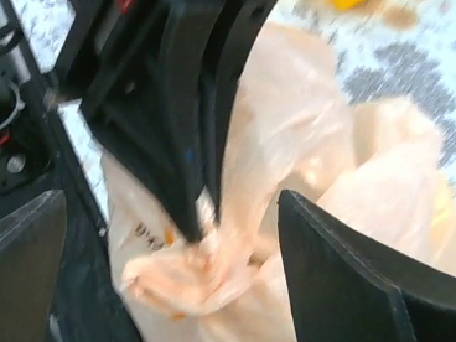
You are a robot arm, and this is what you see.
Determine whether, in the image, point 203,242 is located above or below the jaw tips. In the image, point 203,242 is below the jaw tips.
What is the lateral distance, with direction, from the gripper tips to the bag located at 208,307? Best guess: 16 mm right.
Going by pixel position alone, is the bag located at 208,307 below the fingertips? Yes.
